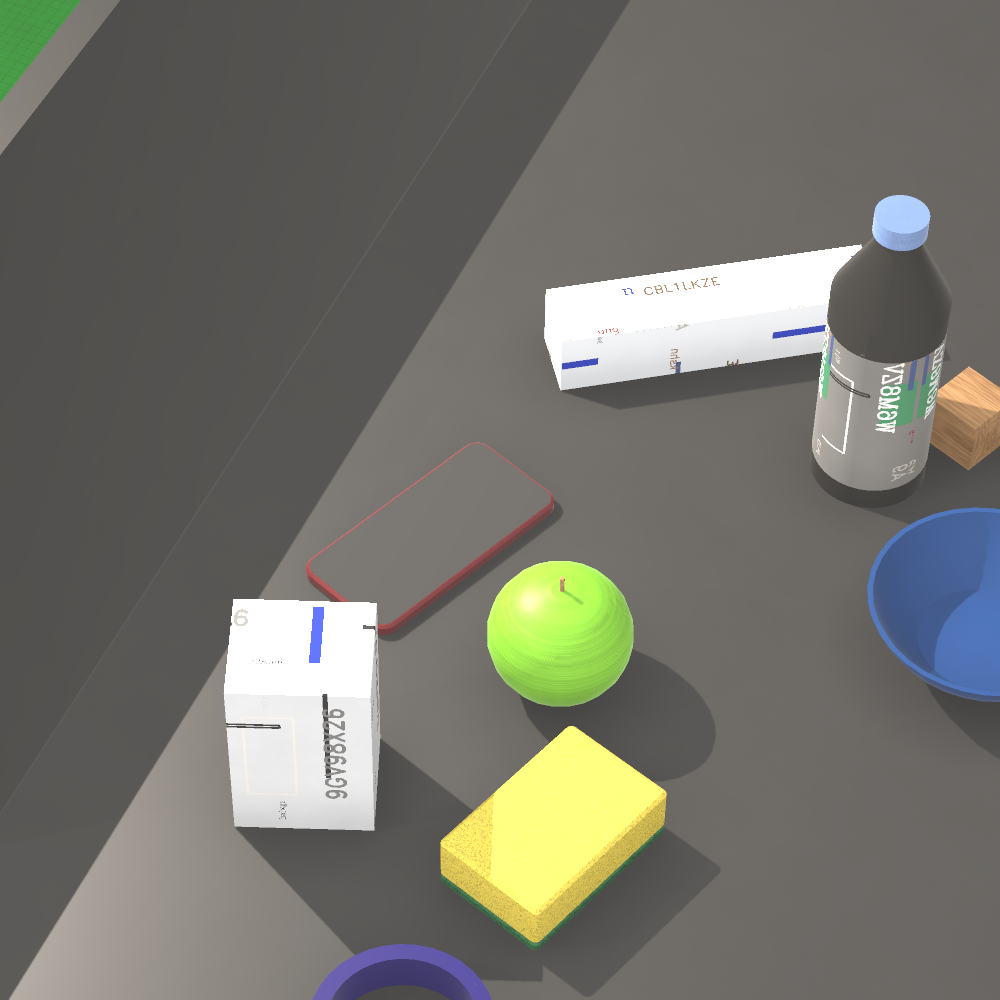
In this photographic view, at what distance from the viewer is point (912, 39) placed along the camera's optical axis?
7.265 ft

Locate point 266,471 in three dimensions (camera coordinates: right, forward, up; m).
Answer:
(-0.135, 1.957, 0.017)

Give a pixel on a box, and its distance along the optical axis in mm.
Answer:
(303, 714), 1714 mm

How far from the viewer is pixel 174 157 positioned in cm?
202.9

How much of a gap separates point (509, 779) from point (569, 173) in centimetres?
50.2

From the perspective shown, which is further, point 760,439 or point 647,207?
point 647,207

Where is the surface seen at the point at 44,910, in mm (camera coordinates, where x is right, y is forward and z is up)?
(-237, 1753, -213)

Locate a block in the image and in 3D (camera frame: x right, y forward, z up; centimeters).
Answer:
(967, 418), at (26.9, 194.3, 4.7)

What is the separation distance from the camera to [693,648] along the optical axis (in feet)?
6.146

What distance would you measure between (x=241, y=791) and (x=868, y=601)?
36.0 centimetres

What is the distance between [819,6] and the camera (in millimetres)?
2235

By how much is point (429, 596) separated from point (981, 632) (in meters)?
0.308

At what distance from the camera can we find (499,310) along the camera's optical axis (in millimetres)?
2045

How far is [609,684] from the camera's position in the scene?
5.971 feet

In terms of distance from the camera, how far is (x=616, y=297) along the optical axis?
1994mm

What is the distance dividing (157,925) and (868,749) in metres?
0.395

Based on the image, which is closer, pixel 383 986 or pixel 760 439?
pixel 383 986

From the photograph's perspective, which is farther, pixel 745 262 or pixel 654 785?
pixel 745 262

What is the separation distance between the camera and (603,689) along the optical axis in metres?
1.819
